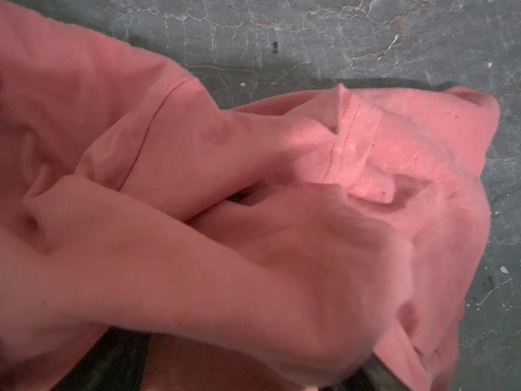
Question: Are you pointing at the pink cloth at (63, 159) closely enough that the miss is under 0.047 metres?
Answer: no

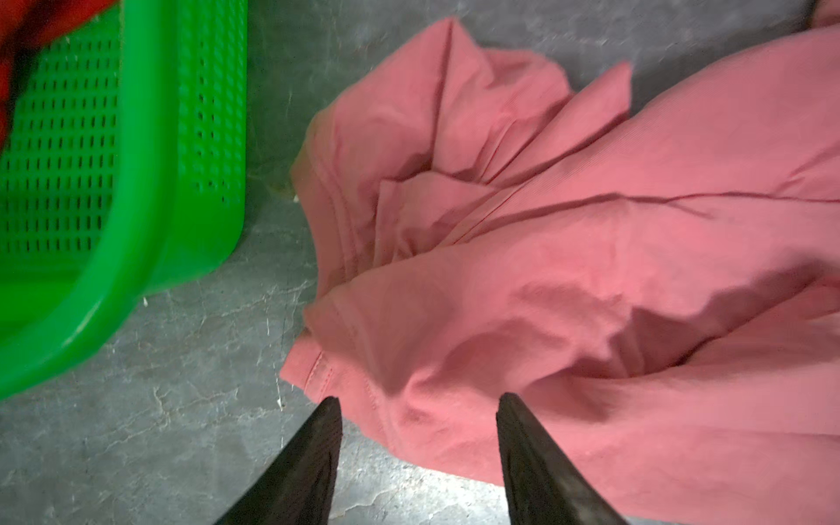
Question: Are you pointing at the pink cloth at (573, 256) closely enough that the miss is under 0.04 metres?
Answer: no

